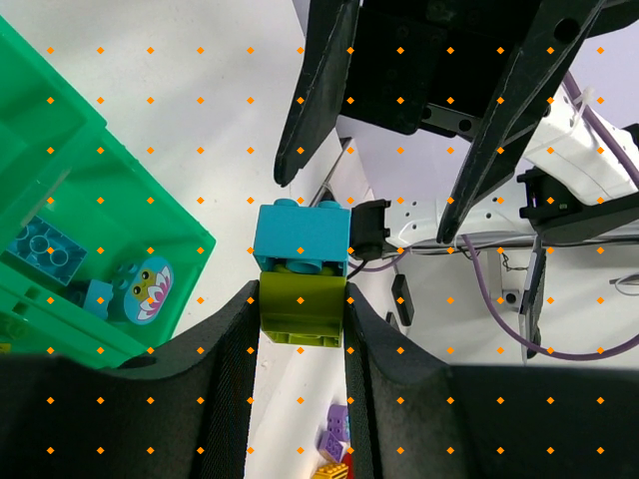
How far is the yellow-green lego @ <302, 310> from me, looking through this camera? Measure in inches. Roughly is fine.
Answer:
roughly 6 inches
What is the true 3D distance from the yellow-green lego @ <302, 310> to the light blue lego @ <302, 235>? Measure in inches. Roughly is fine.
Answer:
roughly 1 inch
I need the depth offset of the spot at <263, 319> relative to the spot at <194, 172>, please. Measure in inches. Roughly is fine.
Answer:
roughly -12 inches
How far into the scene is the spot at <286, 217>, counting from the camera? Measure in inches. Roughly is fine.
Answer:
roughly 5 inches
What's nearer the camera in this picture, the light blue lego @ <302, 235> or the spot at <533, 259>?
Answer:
the light blue lego @ <302, 235>
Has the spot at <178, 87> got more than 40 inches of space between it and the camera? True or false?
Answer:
false
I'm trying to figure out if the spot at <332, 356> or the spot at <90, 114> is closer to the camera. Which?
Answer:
the spot at <90, 114>
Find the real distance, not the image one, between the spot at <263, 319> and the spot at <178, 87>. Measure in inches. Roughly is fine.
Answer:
roughly 15 inches
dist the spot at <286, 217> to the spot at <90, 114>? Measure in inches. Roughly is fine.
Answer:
roughly 8 inches
